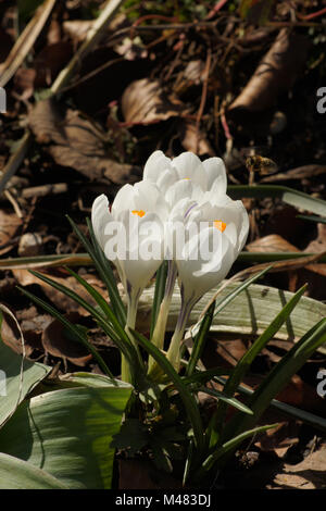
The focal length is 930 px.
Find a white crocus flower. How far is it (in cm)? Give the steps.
Pixel: (133, 240)
Edges: (128, 379), (133, 186)
Apparent span = √((133 - 128)² + (379 - 186)²) = 193 px
Real span ≈ 8.2 cm
Distance = focal length · real span / apparent span = 930 · 8.2 / 193 = 39.5 cm
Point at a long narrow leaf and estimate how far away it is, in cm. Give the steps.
Pixel: (178, 386)
Edges: (133, 329), (202, 450)
Apparent span = √((202 - 133)² + (450 - 329)²) = 139 px
Real span ≈ 6.0 cm
Distance = focal length · real span / apparent span = 930 · 6.0 / 139 = 40.1 cm
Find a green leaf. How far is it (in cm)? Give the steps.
Pixel: (249, 361)
Edges: (211, 444), (303, 286)
Apparent span = √((303 - 211)² + (444 - 286)²) = 183 px
Real span ≈ 8.1 cm
Distance = focal length · real span / apparent span = 930 · 8.1 / 183 = 41.2 cm
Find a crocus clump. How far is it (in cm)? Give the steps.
Pixel: (172, 234)
Edges: (150, 371), (187, 153)
Apparent span = √((187 - 150)² + (371 - 153)²) = 221 px
Real span ≈ 9.3 cm
Distance = focal length · real span / apparent span = 930 · 9.3 / 221 = 39.1 cm
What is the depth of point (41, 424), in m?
0.411
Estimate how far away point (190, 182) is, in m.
0.408
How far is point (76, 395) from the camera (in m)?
0.410
